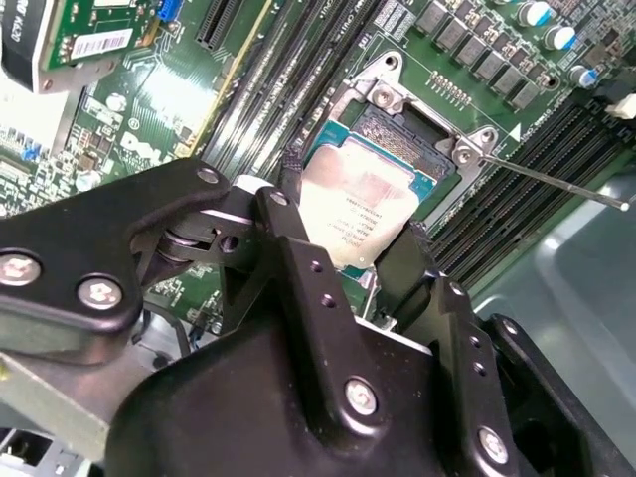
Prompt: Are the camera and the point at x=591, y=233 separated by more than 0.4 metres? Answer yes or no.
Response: no

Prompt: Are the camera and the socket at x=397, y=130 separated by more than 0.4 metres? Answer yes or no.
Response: no

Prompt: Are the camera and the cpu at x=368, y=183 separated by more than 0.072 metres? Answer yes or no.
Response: yes

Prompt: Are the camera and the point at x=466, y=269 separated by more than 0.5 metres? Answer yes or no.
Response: no

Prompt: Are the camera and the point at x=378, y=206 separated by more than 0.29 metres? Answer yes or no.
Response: no

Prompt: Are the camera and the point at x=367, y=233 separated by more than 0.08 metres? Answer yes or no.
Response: yes

